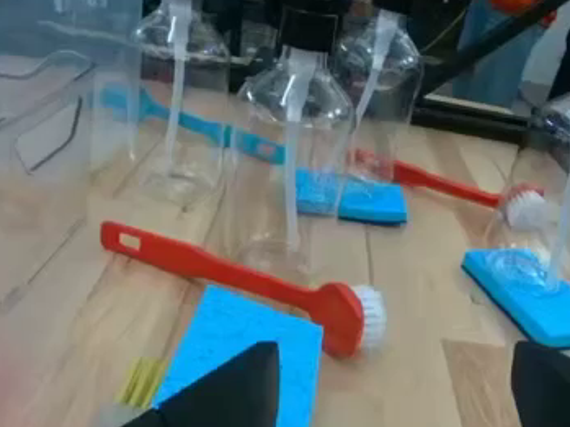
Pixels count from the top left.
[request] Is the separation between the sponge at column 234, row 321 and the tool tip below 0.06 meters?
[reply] no
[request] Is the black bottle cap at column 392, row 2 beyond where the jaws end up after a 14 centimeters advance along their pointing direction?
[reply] yes
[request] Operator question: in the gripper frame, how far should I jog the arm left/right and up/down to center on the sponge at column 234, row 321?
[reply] left: 0.066 meters and down: 0.049 meters
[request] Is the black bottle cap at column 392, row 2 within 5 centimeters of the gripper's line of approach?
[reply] no
